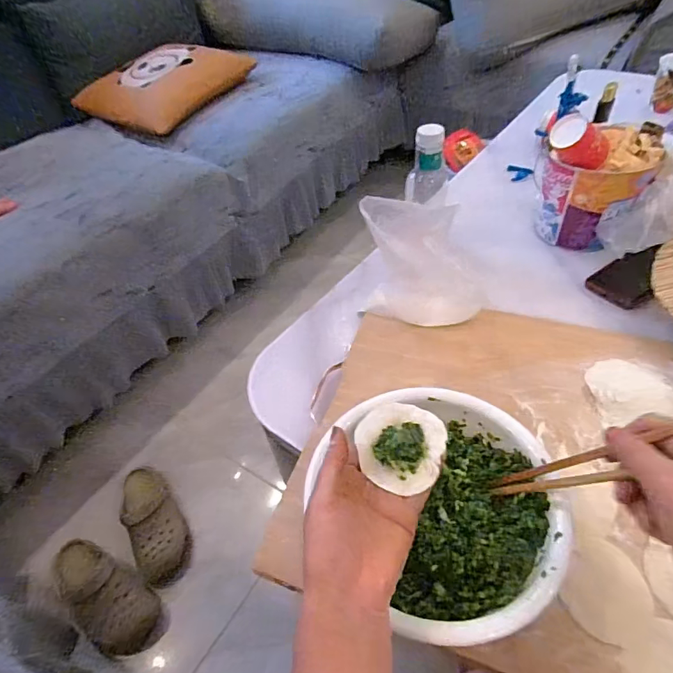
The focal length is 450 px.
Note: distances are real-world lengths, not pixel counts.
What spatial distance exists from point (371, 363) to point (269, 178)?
39.56 inches

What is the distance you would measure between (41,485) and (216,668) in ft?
2.031

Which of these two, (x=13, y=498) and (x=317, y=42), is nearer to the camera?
(x=13, y=498)

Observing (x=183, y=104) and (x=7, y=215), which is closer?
(x=7, y=215)

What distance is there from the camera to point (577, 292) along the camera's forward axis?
69.7 cm

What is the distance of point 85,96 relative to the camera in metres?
1.493

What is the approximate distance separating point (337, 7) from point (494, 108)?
668mm

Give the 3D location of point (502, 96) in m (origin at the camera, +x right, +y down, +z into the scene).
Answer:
(0.622, -0.900, 1.690)

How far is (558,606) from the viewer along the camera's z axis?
0.394 meters

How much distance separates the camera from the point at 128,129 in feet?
4.616

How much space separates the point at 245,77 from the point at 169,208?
27.41 inches

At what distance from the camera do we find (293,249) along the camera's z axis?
156.9 cm

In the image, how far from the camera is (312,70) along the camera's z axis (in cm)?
159.4

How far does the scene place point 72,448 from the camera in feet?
3.779

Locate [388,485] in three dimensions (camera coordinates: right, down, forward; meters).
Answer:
(0.040, 0.115, 0.348)

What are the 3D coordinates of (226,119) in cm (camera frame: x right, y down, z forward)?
(-34.7, -68.6, 142.5)

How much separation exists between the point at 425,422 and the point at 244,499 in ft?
2.799

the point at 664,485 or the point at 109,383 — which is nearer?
the point at 664,485

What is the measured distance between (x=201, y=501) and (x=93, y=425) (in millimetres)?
363

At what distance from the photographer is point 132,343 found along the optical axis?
1.192m

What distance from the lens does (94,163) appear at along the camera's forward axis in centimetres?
127.3

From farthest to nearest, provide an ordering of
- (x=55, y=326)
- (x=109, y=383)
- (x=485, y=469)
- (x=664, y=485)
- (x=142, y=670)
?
(x=109, y=383) → (x=55, y=326) → (x=142, y=670) → (x=485, y=469) → (x=664, y=485)

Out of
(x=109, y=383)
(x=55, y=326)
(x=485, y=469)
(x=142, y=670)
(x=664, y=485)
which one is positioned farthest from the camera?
(x=109, y=383)
